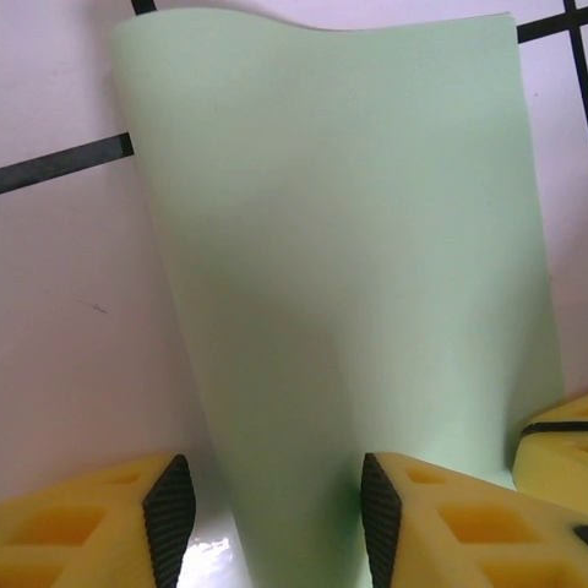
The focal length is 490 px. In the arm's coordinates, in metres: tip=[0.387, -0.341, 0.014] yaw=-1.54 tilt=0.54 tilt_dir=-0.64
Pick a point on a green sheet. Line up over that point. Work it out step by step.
Green sheet: pixel (339, 178)
Where the gripper would land: (270, 470)
Offset right in the picture ≈ 0.016 m
Offset up in the picture ≈ 0.059 m
Picture right, in the arm's axes = (cos(yaw), sin(yaw)) = (cos(-1.54), sin(-1.54)) = (0.031, -1.000)
Picture up, in the arm's axes = (-sin(yaw), cos(yaw)) = (1.000, 0.031)
Move = offset right * picture right + offset up * picture up = 0.016 * (0.031, -1.000) + 0.059 * (1.000, 0.031) = (0.059, -0.014) m
Target = tip + move = (0.387, -0.341) + (0.059, -0.014) = (0.446, -0.355) m
Length of the move = sqrt(0.059^2 + (-0.014)^2) = 0.061 m
Lined up before the move (within 0.02 m)? 0.061 >= 0.02, so no
